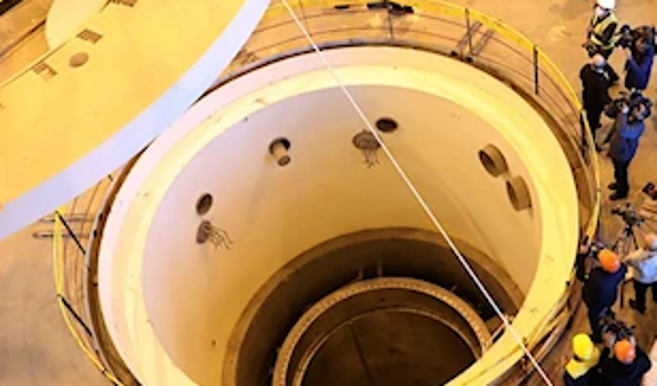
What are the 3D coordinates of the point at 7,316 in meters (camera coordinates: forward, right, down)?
(10.31, -3.79, 1.46)

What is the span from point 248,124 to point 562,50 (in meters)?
4.52

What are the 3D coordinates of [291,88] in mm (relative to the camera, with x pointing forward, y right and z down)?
(12007, -527, -1506)

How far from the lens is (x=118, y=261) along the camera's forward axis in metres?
10.9

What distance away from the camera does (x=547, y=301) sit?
9.05 m

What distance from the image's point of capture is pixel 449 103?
11231mm

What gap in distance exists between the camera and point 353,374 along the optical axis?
16.2 meters

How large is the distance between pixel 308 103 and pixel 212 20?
5.56 meters

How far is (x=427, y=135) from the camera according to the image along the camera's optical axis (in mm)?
12280

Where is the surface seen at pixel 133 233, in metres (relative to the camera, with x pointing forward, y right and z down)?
(11.09, -2.51, 0.52)

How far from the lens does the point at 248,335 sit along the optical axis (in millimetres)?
14183

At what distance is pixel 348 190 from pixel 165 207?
379 centimetres

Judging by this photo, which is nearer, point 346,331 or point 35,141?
point 35,141

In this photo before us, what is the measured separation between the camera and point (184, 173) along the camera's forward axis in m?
11.6

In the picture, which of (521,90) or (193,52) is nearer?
(193,52)

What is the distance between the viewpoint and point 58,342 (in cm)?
997

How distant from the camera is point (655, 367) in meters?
7.70

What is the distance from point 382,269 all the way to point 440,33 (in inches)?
214

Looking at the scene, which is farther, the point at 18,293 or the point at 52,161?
the point at 18,293

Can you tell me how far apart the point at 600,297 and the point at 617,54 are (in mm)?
4424

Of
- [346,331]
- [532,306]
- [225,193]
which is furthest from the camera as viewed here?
[346,331]

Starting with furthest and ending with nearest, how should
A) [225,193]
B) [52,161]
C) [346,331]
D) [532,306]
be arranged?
1. [346,331]
2. [225,193]
3. [532,306]
4. [52,161]

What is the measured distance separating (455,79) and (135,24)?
5631 millimetres
